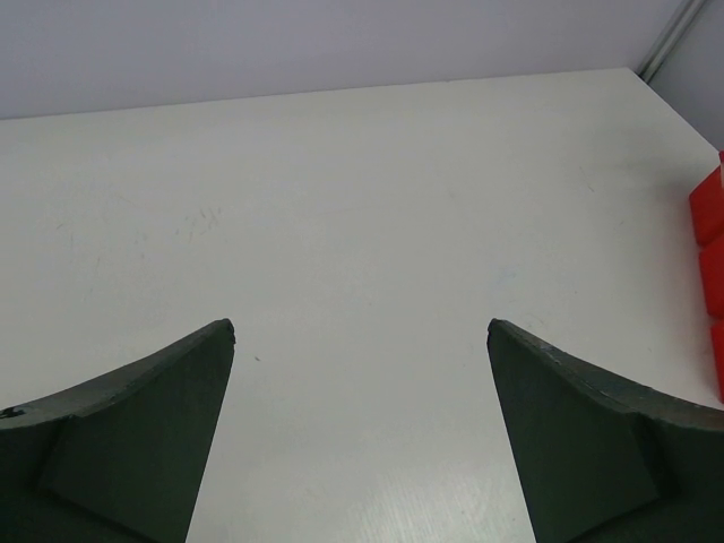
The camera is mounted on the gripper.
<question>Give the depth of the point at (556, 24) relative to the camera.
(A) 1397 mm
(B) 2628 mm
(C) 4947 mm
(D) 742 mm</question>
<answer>D</answer>
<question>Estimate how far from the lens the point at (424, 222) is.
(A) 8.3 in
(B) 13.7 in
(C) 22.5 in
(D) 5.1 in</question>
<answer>C</answer>
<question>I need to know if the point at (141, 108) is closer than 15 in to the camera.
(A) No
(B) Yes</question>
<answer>A</answer>
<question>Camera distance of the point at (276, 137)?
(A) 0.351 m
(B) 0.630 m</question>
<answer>B</answer>
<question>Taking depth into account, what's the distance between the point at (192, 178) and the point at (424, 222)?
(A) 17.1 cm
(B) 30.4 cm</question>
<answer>B</answer>
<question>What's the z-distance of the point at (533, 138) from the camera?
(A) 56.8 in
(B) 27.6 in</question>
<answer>B</answer>
